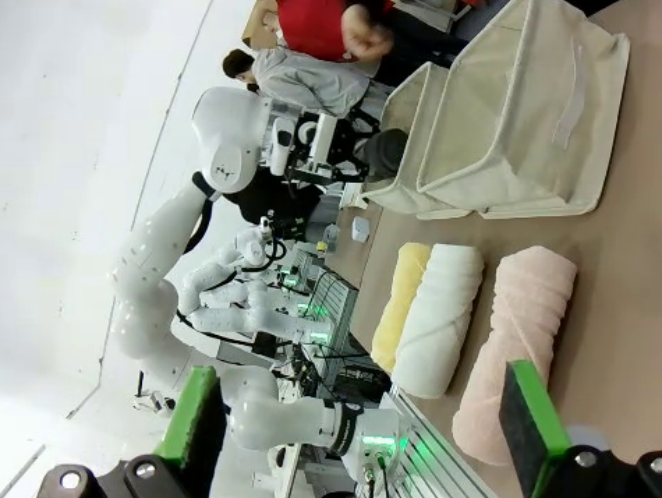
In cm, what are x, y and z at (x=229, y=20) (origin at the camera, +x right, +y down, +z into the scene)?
(-110.2, -238.1, 484.5)

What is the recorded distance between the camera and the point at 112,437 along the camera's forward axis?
4002mm

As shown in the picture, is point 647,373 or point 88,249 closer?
point 647,373

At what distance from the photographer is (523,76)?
442mm

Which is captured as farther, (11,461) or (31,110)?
(31,110)

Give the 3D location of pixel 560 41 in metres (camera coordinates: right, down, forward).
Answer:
(0.236, -0.217, 0.454)

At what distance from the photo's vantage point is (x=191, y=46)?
479.2 cm

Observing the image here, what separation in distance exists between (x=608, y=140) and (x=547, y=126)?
77mm

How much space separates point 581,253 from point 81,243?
5.123 metres

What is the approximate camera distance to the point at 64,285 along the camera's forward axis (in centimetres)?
473.6

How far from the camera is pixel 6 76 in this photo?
14.116ft

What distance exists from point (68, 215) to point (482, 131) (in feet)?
16.205

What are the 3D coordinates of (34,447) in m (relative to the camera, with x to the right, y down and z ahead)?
(-2.438, 1.594, 3.379)

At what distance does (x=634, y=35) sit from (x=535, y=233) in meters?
0.269

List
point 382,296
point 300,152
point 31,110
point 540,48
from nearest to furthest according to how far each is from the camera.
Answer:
point 540,48, point 300,152, point 382,296, point 31,110

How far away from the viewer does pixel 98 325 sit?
4839 millimetres

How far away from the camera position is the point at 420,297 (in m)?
0.680

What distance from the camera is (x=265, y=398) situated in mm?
1085

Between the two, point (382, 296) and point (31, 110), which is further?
point (31, 110)

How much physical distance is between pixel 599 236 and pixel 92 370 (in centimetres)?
538.5

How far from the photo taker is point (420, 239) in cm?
99.3

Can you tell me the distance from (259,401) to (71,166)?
4.548 metres

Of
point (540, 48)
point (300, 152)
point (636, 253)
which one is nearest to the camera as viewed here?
point (636, 253)
